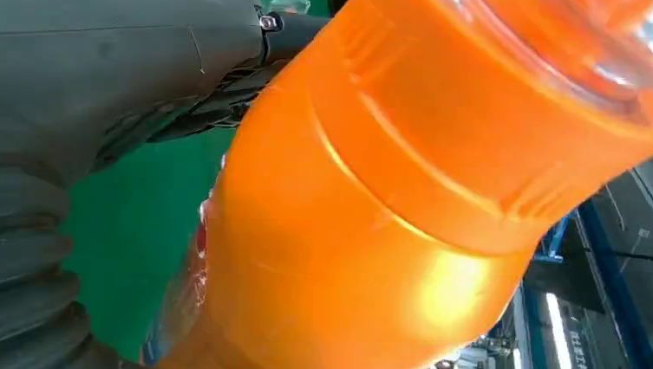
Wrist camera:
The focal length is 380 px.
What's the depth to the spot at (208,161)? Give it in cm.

42.5 centimetres

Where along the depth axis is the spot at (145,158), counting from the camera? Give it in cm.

33.2 centimetres

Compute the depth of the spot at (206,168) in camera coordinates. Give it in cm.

42.3 centimetres

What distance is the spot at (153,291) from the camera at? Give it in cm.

35.1 centimetres

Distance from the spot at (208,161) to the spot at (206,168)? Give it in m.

0.008 metres

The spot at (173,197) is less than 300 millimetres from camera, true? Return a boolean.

false

